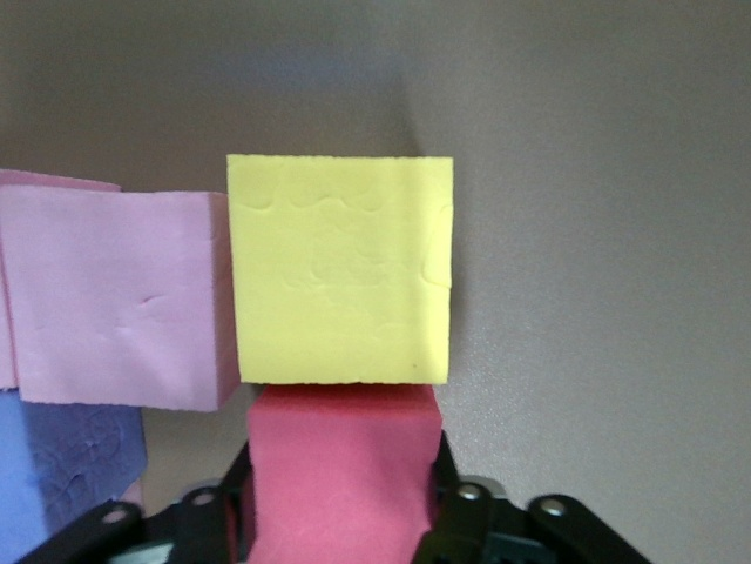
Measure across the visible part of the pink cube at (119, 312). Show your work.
Real size ~ 6.1 cm
Endpoints: (119, 190), (119, 404)
Size in the image = 404 - 190 = 214 px
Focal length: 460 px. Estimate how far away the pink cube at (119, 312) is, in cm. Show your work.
Depth = focal length * real size / size in the image = 460 * 6.1 / 214 = 13.1 cm
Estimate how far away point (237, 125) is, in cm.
17.6
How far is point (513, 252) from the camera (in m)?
0.181
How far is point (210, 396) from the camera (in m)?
0.130
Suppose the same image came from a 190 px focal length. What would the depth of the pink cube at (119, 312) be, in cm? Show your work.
Depth = focal length * real size / size in the image = 190 * 6.1 / 214 = 5.4 cm
